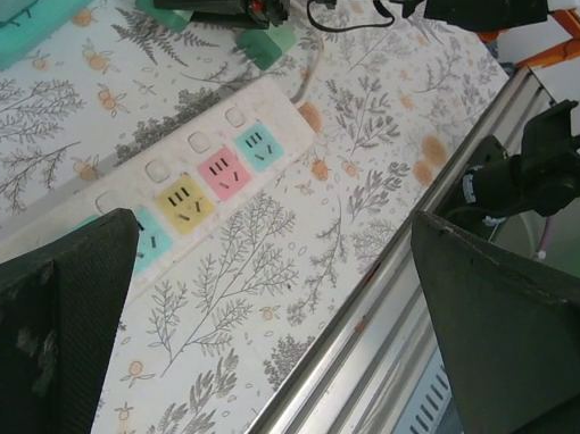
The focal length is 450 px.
9cm forward along the gripper axis — would that still leave it short of the metal rail at pixel 387,332?
No
Is the metal rail at pixel 387,332 positioned to the left or right of the gripper in this frame?
right
